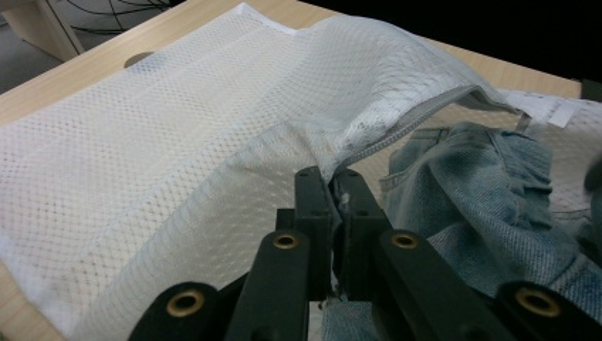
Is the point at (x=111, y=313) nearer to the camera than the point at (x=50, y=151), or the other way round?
the point at (x=111, y=313)
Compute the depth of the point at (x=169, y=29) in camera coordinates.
roughly 0.424 metres
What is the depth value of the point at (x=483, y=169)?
roughly 0.171 metres
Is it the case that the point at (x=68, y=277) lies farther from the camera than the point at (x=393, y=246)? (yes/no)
yes
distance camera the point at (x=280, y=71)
roughly 0.366 metres
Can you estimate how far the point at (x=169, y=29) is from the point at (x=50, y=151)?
roughly 0.238 metres
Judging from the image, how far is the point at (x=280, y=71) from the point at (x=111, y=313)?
roughly 0.287 metres
